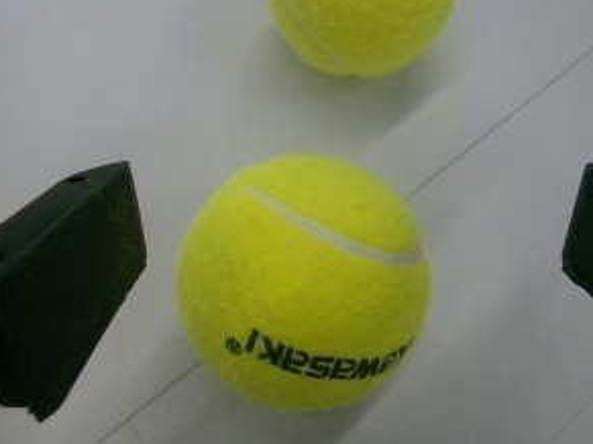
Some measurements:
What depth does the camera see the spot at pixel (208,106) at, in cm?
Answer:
approximately 17.1 cm
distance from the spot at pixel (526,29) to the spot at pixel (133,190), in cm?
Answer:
approximately 18.0 cm
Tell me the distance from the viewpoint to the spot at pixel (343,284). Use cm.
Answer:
approximately 9.1 cm
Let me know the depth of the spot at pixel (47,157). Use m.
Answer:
approximately 0.165 m
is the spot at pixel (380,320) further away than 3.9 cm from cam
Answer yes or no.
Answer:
yes
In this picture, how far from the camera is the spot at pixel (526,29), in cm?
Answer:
approximately 18.4 cm
